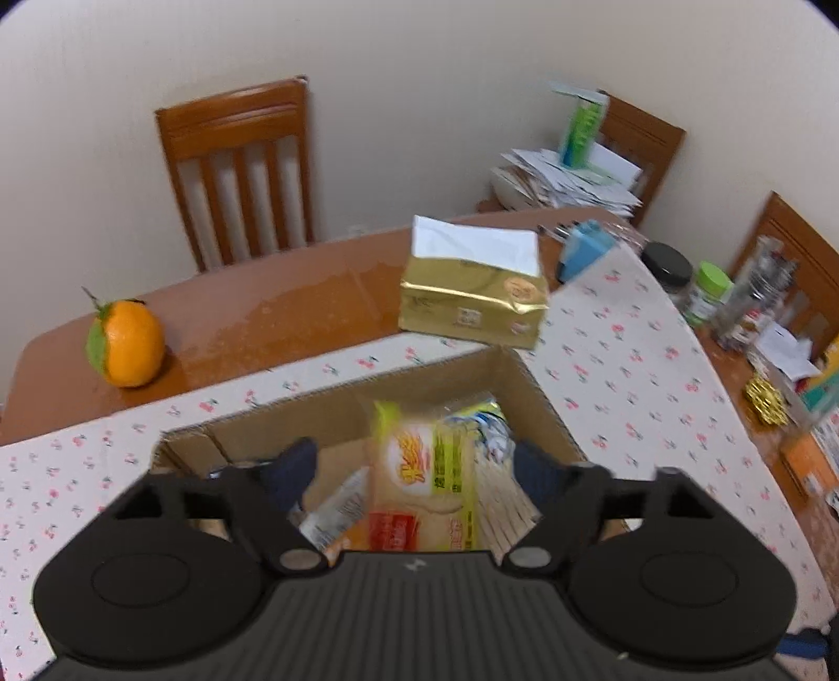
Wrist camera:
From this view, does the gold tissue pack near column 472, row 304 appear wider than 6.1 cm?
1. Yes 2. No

1

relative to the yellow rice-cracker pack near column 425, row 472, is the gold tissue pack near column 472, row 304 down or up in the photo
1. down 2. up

2

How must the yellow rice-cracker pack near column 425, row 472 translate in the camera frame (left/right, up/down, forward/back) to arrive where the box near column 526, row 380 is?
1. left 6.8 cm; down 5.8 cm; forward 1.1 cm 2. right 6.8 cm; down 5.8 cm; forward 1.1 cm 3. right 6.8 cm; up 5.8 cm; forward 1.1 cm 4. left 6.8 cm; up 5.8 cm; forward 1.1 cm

3

